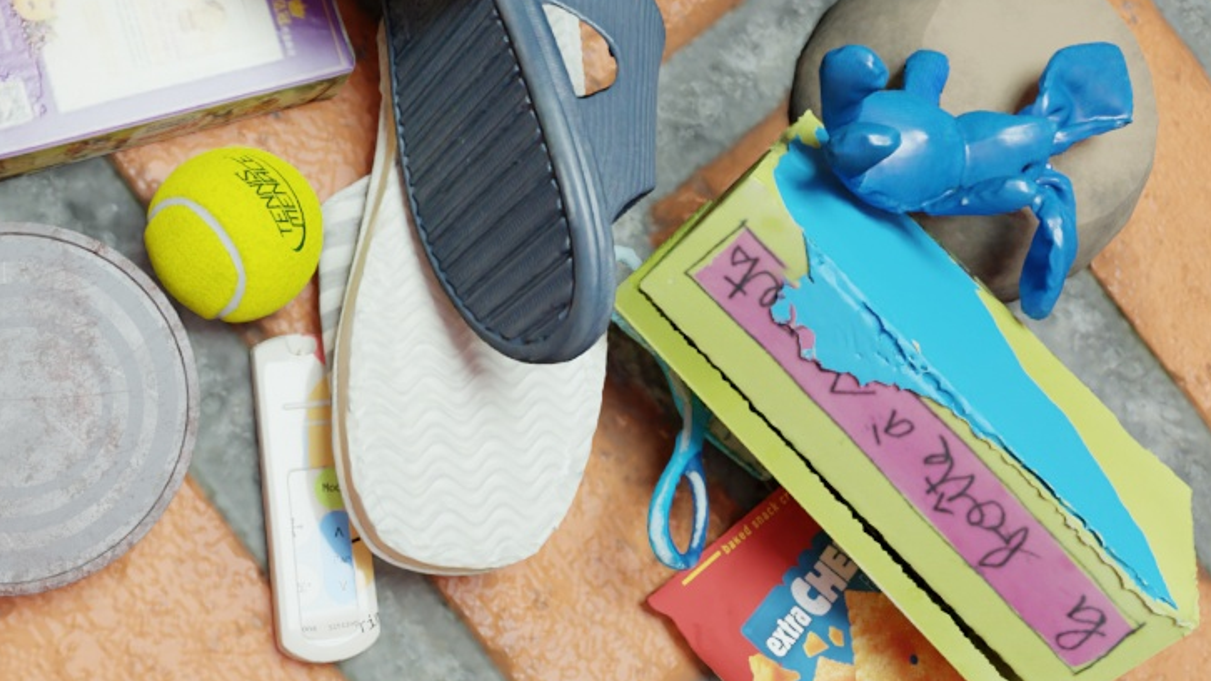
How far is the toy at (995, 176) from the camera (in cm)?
57.5
